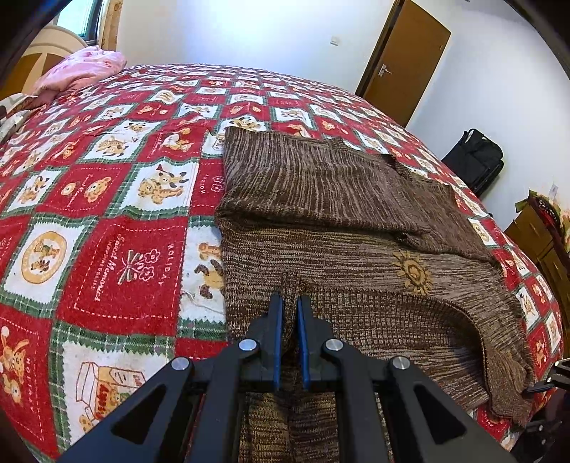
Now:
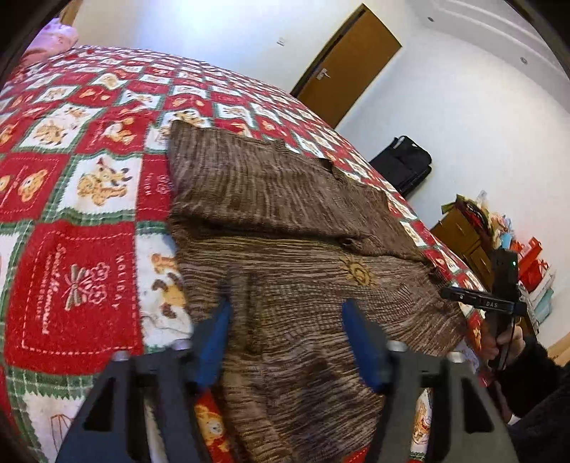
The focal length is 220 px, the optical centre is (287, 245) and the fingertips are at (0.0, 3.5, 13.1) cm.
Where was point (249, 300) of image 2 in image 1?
[285, 288]
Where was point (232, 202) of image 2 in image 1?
[279, 196]
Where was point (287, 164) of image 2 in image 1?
[343, 160]
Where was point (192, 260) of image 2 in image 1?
[235, 249]
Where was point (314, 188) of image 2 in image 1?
[371, 183]
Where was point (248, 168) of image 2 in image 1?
[299, 166]
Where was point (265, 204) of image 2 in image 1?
[314, 198]
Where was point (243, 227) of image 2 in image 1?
[287, 219]
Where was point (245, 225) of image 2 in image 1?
[289, 218]
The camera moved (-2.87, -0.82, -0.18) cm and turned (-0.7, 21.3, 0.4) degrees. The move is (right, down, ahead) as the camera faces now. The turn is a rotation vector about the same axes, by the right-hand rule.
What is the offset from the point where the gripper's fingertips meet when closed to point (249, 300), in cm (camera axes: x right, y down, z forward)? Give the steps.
In image 1: (285, 288)
Lens distortion: small
Corrected for the turn = (285, 288) rotated by (0.7, -21.3, -0.4) degrees = (199, 289)
Disparity in x = 199 - 249 = -50 px
Pixels from centre = 199 - 287 = -88 px
Depth = (focal length × move right - pixels from centre × move ahead) / disparity = (220 × (-2.87) - (-88) × (-0.18)) / (-50) = (-631.4 - 15.84) / (-50) = -647.24 / (-50) = 12.9 cm
Right of the camera = (x - centre x) × depth / focal length = (249 - 287) × 12.9 / 220 = -2.2 cm
Down from the camera = (y - centre y) × depth / focal length = (300 - 245) × 12.9 / 220 = 3.2 cm
From the fingertips = (right, down, depth) - fingertips = (-2.2, 3.2, 12.9) - (0.0, 3.5, 13.1) = (-2.2, -0.3, -0.2) cm
Would closing now pinch that exact spot? maybe
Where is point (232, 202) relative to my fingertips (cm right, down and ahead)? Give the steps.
In image 1: (279, 196)
Lens distortion: small
Corrected for the turn = (279, 196) rotated by (0.7, -21.3, -0.4) degrees = (191, 189)
Disparity in x = 191 - 232 = -41 px
Pixels from centre = 191 - 287 = -96 px
Depth = (focal length × move right - pixels from centre × move ahead) / disparity = (220 × (-2.87) - (-96) × (-0.18)) / (-41) = (-631.4 - 17.28) / (-41) = -648.68 / (-41) = 15.8 cm
Right of the camera ≈ -4.1 cm
Down from the camera ≈ -3.2 cm
From the fingertips = (right, down, depth) - fingertips = (-4.1, -3.2, 15.8) - (0.0, 3.5, 13.1) = (-4.1, -6.7, 2.7) cm
Would closing now pinch that exact spot? no
